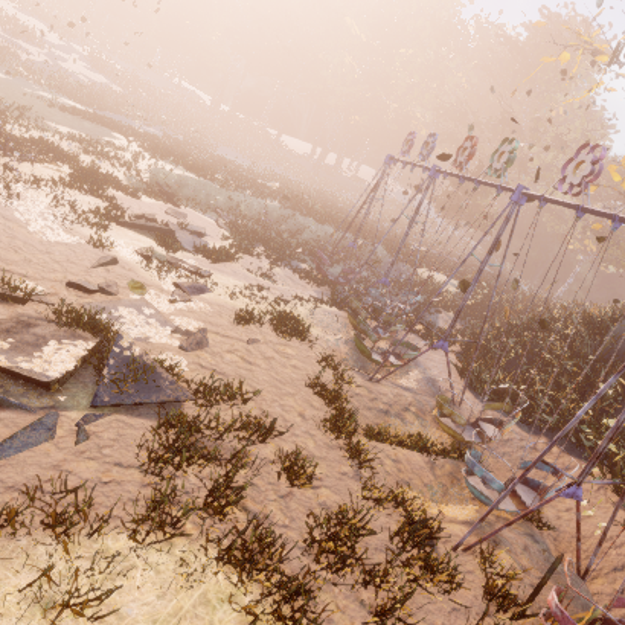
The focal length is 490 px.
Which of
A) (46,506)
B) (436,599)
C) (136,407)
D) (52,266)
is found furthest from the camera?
(52,266)

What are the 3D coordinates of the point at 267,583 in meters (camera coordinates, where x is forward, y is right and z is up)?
(5.48, -0.50, -3.12)

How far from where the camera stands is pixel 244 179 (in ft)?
118

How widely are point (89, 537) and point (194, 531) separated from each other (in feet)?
4.14

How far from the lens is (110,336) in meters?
9.92

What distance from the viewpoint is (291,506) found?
7474 mm

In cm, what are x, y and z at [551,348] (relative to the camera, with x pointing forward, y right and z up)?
(1786, 910, -140)

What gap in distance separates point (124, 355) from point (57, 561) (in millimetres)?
4208

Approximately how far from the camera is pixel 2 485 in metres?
6.03

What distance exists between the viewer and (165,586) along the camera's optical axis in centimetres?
550

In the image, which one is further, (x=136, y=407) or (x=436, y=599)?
(x=136, y=407)

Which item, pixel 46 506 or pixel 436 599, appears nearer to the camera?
pixel 46 506

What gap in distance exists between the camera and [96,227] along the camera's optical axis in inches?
651

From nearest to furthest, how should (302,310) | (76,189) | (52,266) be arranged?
(52,266) < (302,310) < (76,189)

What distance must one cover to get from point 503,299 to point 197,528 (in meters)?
27.0

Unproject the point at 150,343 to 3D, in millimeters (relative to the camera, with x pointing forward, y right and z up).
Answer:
(10693, -3429, -707)

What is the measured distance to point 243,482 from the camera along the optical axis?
24.8 ft

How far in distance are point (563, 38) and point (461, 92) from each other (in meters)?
27.1

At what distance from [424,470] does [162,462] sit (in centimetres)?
563

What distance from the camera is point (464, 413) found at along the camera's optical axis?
45.7ft

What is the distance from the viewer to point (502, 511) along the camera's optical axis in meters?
10.3

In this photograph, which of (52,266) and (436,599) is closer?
(436,599)

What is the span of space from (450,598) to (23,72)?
48.0 metres
